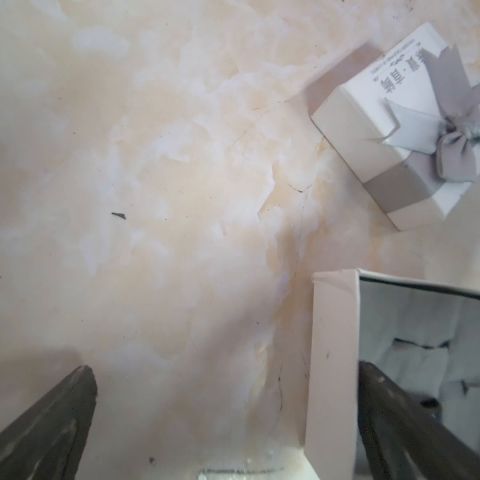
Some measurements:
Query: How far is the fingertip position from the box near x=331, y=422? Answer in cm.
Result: 4.5 cm
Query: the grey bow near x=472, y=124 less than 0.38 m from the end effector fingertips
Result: yes
